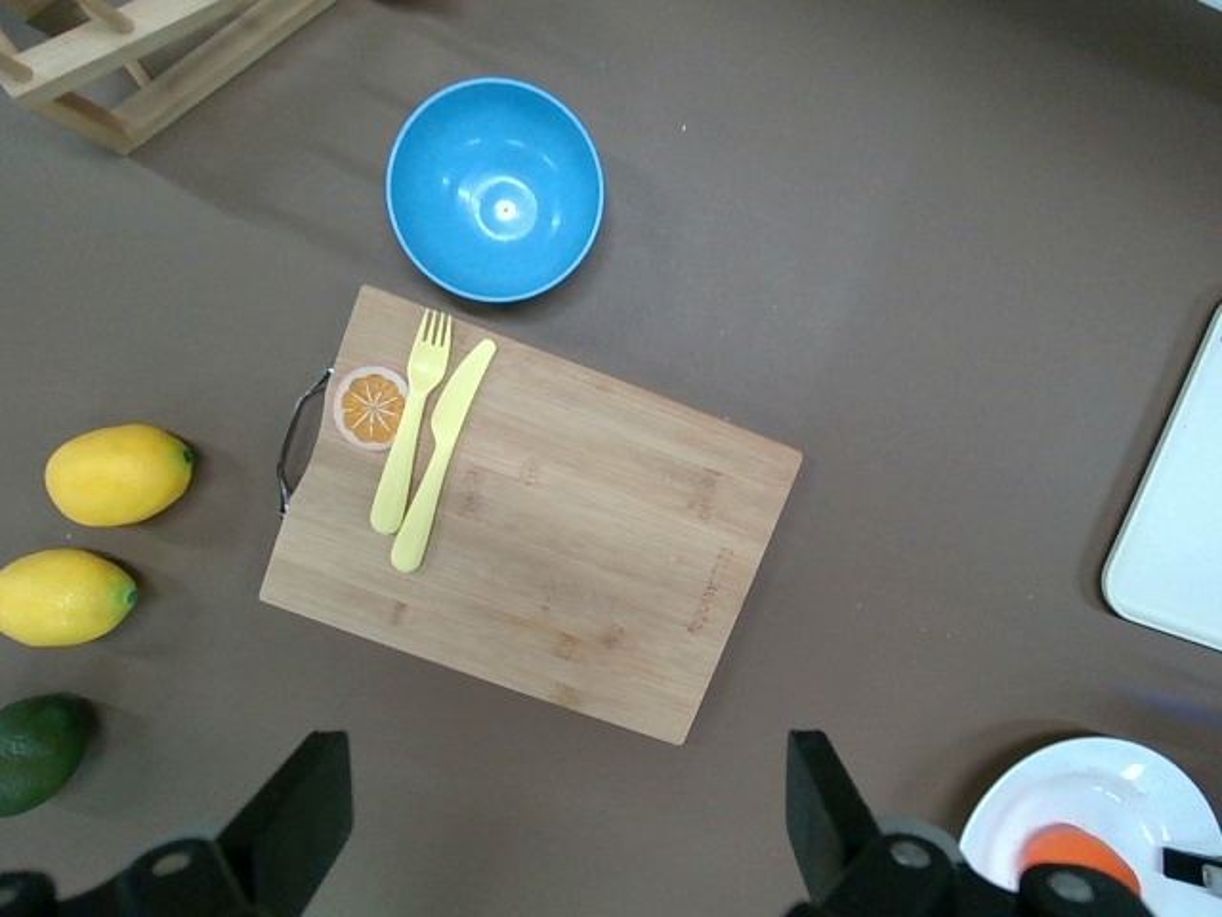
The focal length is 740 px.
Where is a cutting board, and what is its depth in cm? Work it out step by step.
Position in the image: (535, 545)
Edge pixels: (317, 444), (743, 598)
Apparent size = sqrt((743 - 317)^2 + (598 - 444)^2) = 453 px
Actual size ≈ 32.3 cm
Depth = focal length * actual size / apparent size = 740 * 32.3 / 453 = 52.8 cm
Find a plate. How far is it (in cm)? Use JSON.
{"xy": [1127, 793], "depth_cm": 58.2}
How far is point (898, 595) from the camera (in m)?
0.561
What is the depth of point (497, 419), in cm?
51.7
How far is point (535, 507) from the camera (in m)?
0.527
